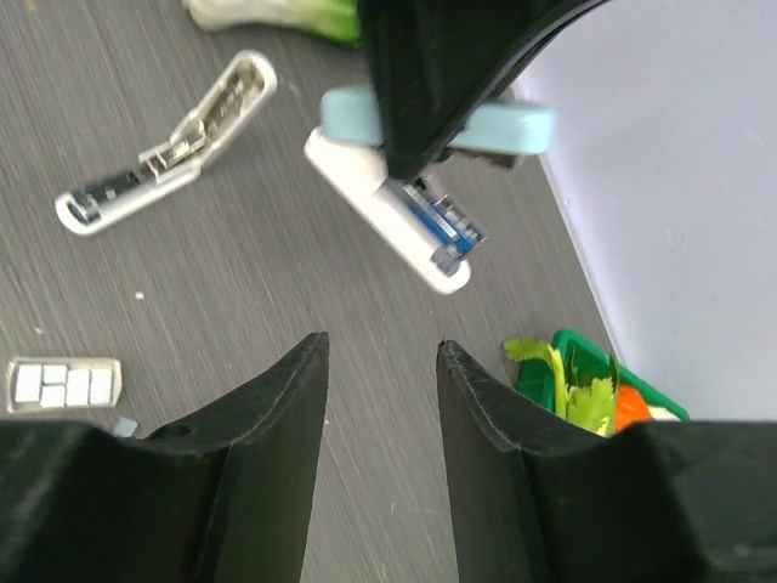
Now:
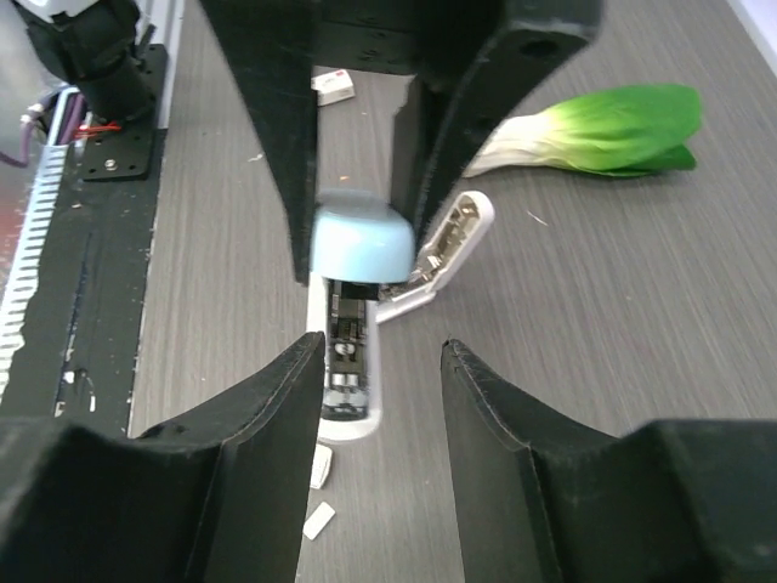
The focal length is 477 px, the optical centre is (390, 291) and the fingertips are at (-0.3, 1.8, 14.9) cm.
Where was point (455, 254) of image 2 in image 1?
[232, 126]
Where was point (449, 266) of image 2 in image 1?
[223, 140]
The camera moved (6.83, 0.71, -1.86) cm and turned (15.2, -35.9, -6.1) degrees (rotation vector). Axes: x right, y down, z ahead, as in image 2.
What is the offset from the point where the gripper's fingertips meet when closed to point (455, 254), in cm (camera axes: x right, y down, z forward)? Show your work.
In image 1: (232, 126)
Lens distortion: small
With the camera's turn undone = (232, 126) rotated by (-15.2, 35.9, 6.1) degrees = (554, 263)
Parallax in x = 554 - 455 = 99 px
Pixels from centre = 554 - 390 = 164 px
Depth = (focal length * move right - pixels from centre * move ahead) / parallax = (477 * 6.83 - 164 * (-1.86)) / 99 = (3257.91 - (-305.04)) / 99 = 3562.95 / 99 = 36.0 cm
Right of the camera = (x - centre x) * depth / focal length = (455 - 390) * 36.0 / 477 = 4.9 cm
Down from the camera = (y - centre y) * depth / focal length = (254 - 291) * 36.0 / 477 = -2.8 cm
Offset = (right, down, depth) - fingertips = (4.9, -2.8, 36.0) - (-0.3, 1.8, 14.9) = (5.2, -4.6, 21.1) cm
Between the fingers? no
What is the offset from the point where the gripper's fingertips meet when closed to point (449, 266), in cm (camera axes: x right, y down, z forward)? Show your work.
In image 1: (223, 140)
Lens distortion: small
With the camera's turn undone = (223, 140) rotated by (-15.2, 35.9, 6.1) degrees = (544, 276)
Parallax in x = 544 - 449 = 95 px
Pixels from centre = 544 - 390 = 154 px
Depth = (focal length * move right - pixels from centre * move ahead) / parallax = (477 * 6.83 - 154 * (-1.86)) / 95 = (3257.91 - (-286.44)) / 95 = 3544.35 / 95 = 37.3 cm
Right of the camera = (x - centre x) * depth / focal length = (449 - 390) * 37.3 / 477 = 4.6 cm
Down from the camera = (y - centre y) * depth / focal length = (266 - 291) * 37.3 / 477 = -2.0 cm
Offset = (right, down, depth) - fingertips = (4.6, -2.0, 37.3) - (-0.3, 1.8, 14.9) = (4.9, -3.8, 22.4) cm
Between the fingers? no
